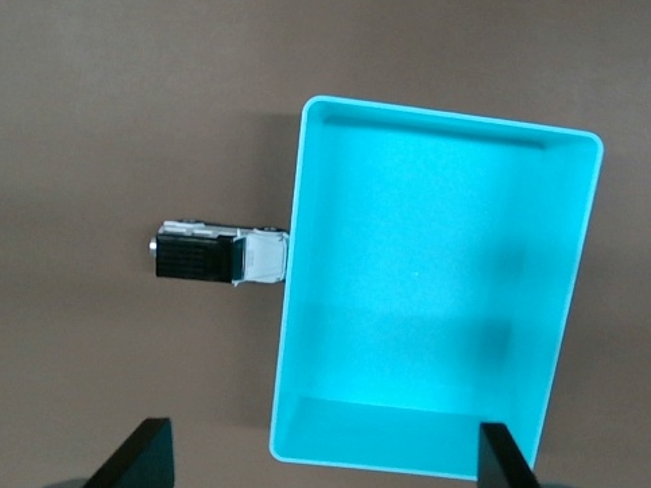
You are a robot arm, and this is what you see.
In terms of depth, which comes first from the camera: the white jeep toy located at x=221, y=258 or point x=96, y=457?
The white jeep toy located at x=221, y=258
How far into the scene is point x=124, y=298, counting from the camera in millimetres?
Around 541 millimetres
Looking at this photo, what's the depth of point x=85, y=192 in millimetres?
Around 520 millimetres
If I'm looking through this camera, how far away is point x=258, y=93 in millimetres?
Around 489 millimetres
How far back from the lens is point x=247, y=320 in millimetres?
Around 538 millimetres
